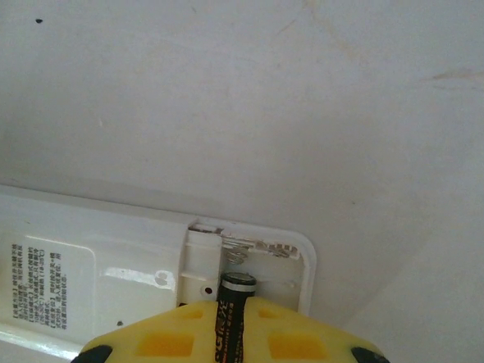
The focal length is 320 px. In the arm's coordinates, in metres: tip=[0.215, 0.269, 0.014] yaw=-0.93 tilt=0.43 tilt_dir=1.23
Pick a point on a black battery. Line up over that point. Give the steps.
Black battery: pixel (235, 288)
Going straight down, the gripper lands at: (230, 311)
Gap right in the picture ≈ 0.003 m
Gap up in the picture ≈ 0.009 m
Picture right, in the arm's axes = (cos(yaw), sin(yaw)) = (cos(-0.93), sin(-0.93)) = (0.598, -0.802)
Picture up, in the arm's axes = (-sin(yaw), cos(yaw)) = (0.802, 0.598)
Move = gap right * picture right + gap up * picture up = 0.003 * (0.598, -0.802) + 0.009 * (0.802, 0.598) = (0.009, 0.003) m
New position = tip + move = (0.215, 0.269) + (0.009, 0.003) = (0.224, 0.272) m
Distance to move = sqrt(0.009^2 + 0.003^2) = 0.009 m
Lined up before moving (within 0.02 m)? 0.009 < 0.02, so yes
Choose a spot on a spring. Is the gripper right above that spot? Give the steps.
Spring: pixel (237, 256)
Going straight down, the gripper lands at: (230, 311)
Gap right in the picture ≈ 0.002 m
Gap up in the picture ≈ 0.016 m
Picture right, in the arm's axes = (cos(yaw), sin(yaw)) = (cos(-0.93), sin(-0.93)) = (0.598, -0.802)
Picture up, in the arm's axes = (-sin(yaw), cos(yaw)) = (0.802, 0.598)
Move = gap right * picture right + gap up * picture up = 0.002 * (0.598, -0.802) + 0.016 * (0.802, 0.598) = (0.014, 0.008) m
New position = tip + move = (0.215, 0.269) + (0.014, 0.008) = (0.229, 0.277) m
Distance to move = sqrt(0.014^2 + 0.008^2) = 0.016 m
Lined up (within 0.02 m)? 0.016 < 0.02, so yes
